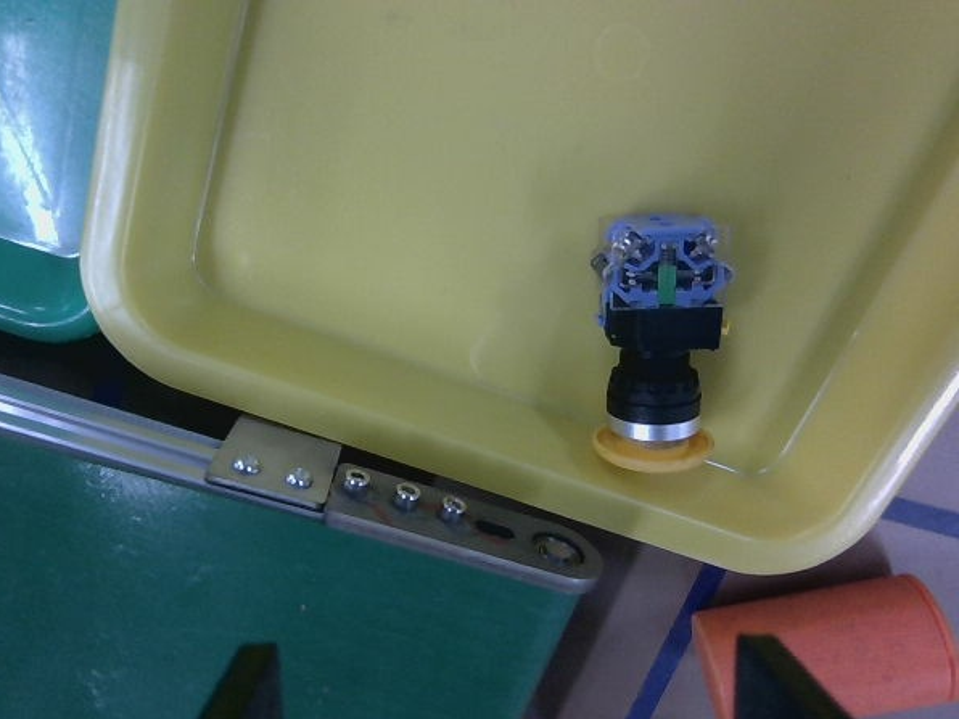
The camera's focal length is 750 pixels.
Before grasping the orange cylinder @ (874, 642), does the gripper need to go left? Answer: No.
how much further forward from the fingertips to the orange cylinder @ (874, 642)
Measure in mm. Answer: 98
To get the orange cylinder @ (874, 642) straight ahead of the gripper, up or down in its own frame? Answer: down
